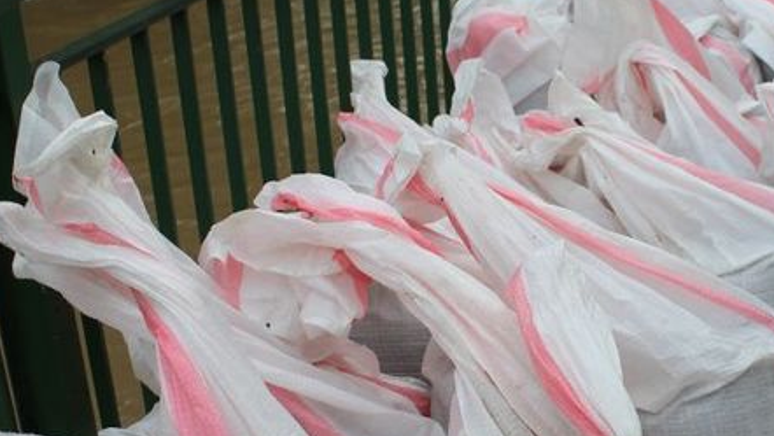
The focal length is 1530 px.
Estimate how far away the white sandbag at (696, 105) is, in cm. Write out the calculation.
Edges: (614, 67), (767, 172)
Real span ≈ 39.0 cm
Span in pixels = sqrt((767 - 614)^2 + (172 - 67)^2) = 186 px
Depth = focal length * real span / span in pixels = 1530 * 39.0 / 186 = 320.8 cm
